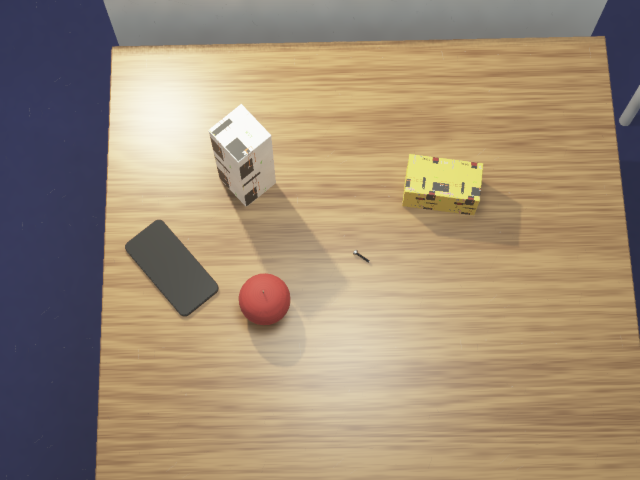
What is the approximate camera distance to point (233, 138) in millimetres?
1704

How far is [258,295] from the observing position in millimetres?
1755

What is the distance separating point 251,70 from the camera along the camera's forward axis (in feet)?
6.427

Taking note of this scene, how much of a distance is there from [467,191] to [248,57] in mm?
458

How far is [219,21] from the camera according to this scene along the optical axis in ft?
6.684

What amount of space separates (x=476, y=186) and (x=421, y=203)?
0.316 feet

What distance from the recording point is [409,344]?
1807mm

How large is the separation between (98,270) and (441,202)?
107.5 cm

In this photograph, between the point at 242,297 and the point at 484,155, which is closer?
the point at 242,297

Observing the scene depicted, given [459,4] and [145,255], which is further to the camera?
[459,4]

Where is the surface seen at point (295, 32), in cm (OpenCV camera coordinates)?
(-4.5, -38.1, 208.2)

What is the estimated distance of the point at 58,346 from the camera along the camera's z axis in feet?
8.456

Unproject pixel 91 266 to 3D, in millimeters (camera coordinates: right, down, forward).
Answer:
(-531, 62, 2637)

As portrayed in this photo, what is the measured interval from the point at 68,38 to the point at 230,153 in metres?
1.285

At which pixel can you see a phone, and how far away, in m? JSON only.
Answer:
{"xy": [171, 267], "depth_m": 1.839}

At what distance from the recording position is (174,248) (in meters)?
1.849

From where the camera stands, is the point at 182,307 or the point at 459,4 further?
the point at 459,4

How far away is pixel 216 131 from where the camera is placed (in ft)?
5.601
